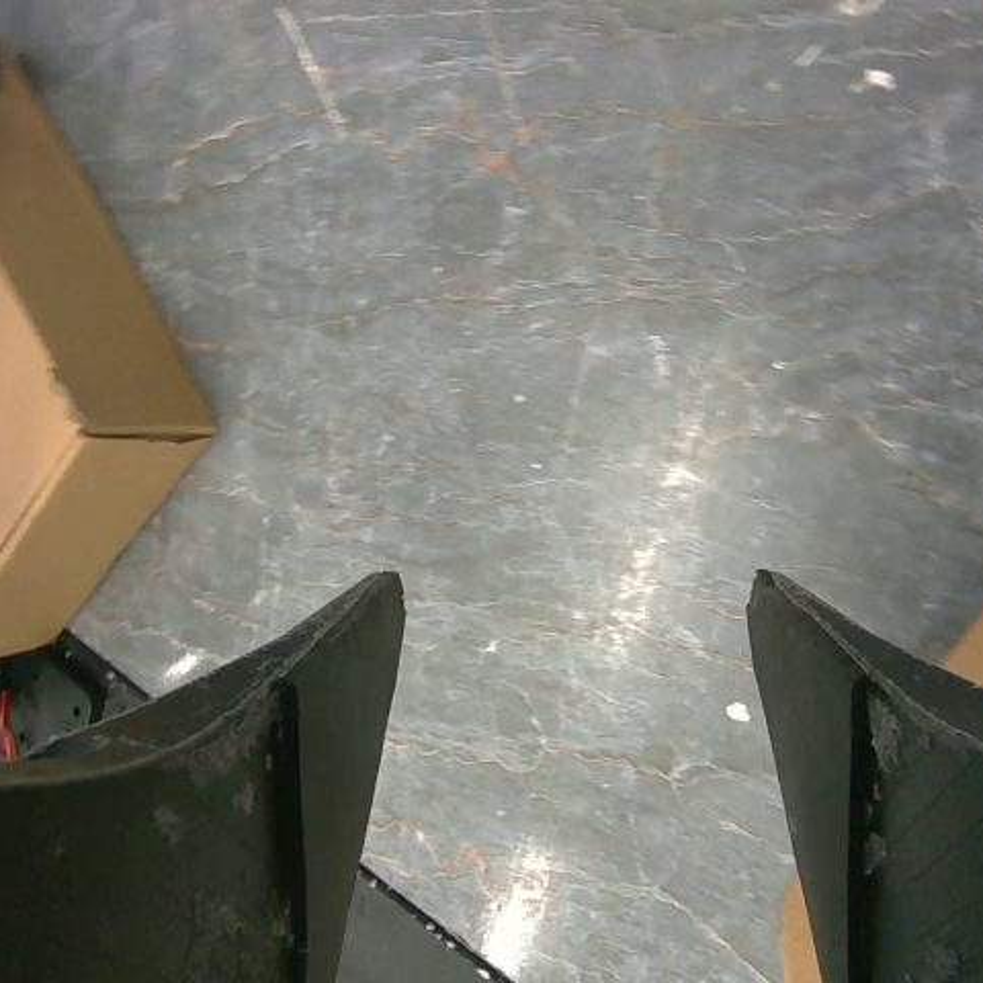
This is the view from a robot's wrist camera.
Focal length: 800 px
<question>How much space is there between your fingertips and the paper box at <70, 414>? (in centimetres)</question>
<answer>27.5 centimetres.</answer>
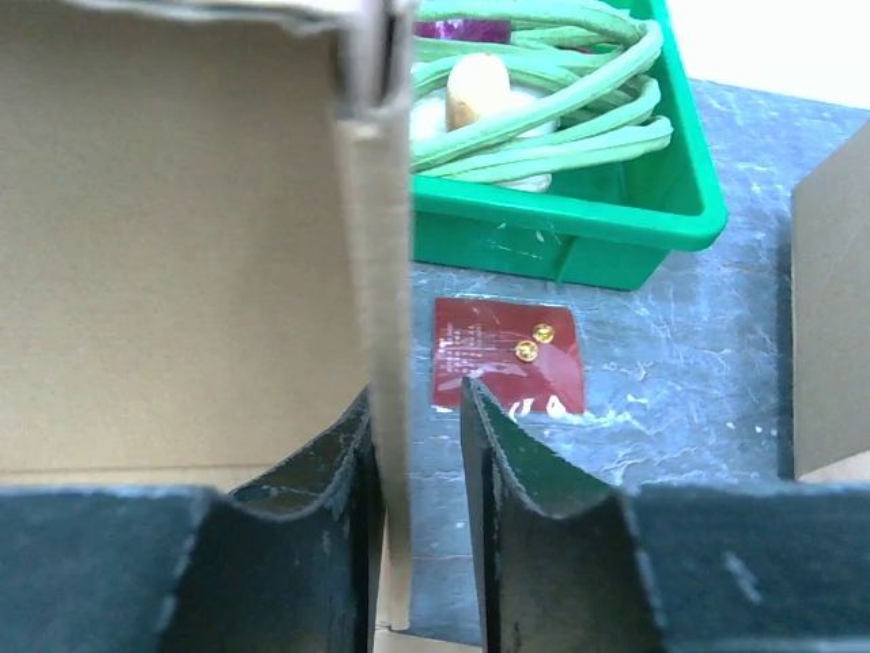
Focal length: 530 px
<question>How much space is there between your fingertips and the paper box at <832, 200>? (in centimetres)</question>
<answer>24.4 centimetres.</answer>
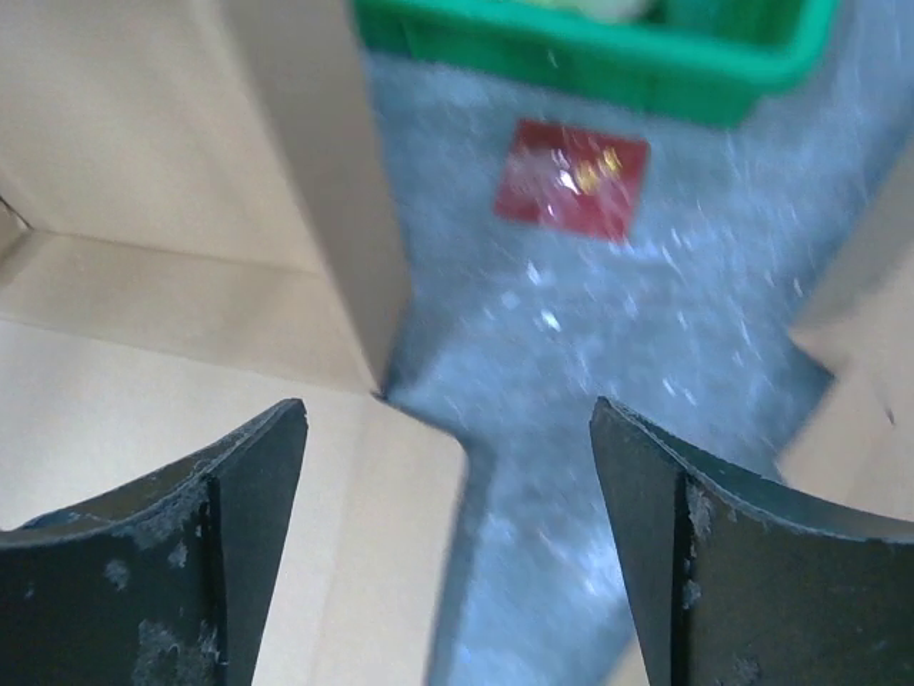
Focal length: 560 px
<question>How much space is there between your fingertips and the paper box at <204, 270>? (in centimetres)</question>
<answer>22.9 centimetres.</answer>
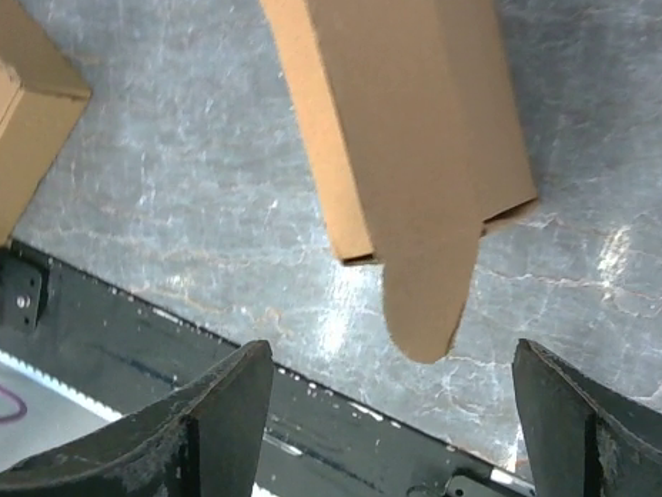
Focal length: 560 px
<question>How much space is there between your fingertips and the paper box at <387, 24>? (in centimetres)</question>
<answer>10.2 centimetres.</answer>
